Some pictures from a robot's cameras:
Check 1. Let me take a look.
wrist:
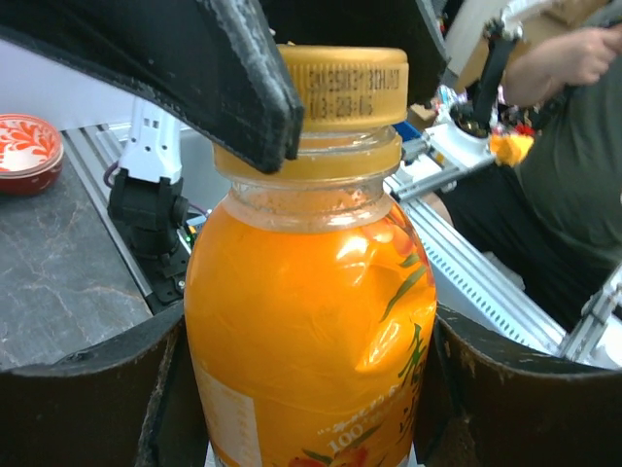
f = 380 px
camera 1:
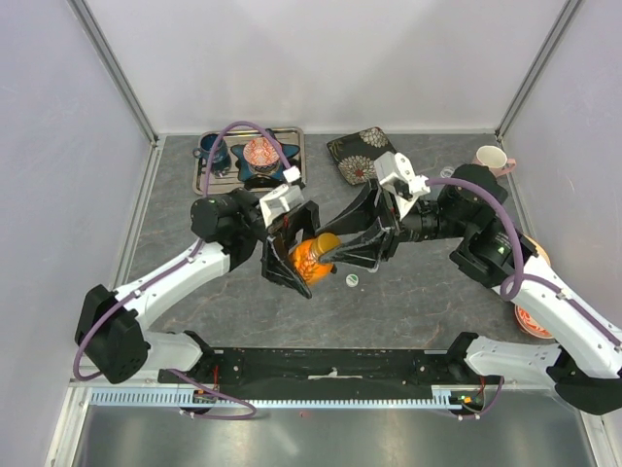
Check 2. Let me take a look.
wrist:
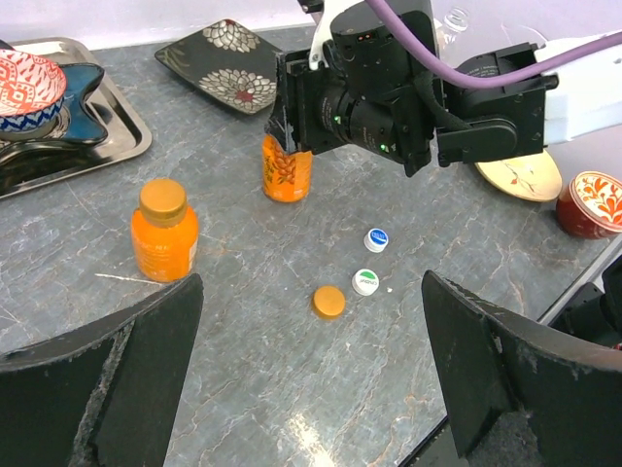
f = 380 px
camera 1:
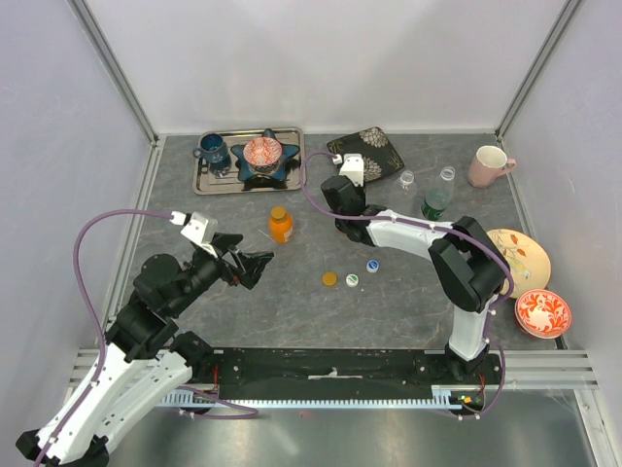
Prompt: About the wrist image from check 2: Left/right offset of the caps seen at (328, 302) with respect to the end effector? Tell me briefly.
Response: Roughly 1.6cm to the right for the caps seen at (328, 302).

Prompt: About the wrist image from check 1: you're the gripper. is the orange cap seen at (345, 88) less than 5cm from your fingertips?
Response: No

